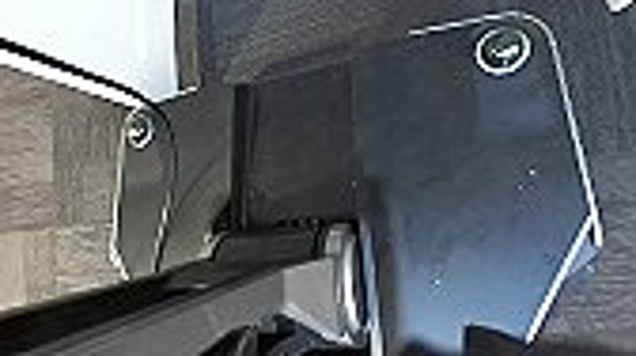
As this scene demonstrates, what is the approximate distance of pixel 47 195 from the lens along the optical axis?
1.019 meters

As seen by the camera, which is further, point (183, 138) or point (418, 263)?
point (183, 138)

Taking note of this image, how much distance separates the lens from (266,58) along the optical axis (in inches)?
31.58

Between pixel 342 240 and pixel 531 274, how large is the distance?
20.0 cm

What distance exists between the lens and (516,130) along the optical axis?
369 millimetres

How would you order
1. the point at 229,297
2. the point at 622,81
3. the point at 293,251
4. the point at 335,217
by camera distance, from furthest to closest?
the point at 622,81 → the point at 335,217 → the point at 293,251 → the point at 229,297

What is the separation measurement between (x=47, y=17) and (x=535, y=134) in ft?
2.369

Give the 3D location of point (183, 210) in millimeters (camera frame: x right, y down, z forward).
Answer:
(-193, 45, 510)

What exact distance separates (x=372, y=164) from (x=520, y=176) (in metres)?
0.162

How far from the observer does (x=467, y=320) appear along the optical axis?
13.90 inches

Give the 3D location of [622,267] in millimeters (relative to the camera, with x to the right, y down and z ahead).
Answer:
(519, 142, 540)

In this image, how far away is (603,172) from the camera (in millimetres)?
560

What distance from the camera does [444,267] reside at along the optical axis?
37.0cm

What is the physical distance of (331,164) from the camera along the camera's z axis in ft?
1.542

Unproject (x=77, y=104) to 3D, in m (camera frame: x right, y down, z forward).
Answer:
(-0.704, -0.235, 1.000)

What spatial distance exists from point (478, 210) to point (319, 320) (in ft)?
0.715

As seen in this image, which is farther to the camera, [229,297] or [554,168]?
[554,168]

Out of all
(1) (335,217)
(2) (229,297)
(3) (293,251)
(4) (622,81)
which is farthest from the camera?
(4) (622,81)

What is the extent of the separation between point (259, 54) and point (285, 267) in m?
0.676

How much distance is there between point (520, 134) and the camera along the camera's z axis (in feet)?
1.203

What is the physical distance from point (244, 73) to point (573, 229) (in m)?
0.723

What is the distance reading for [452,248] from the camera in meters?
0.371

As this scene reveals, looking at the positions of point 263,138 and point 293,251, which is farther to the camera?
point 263,138
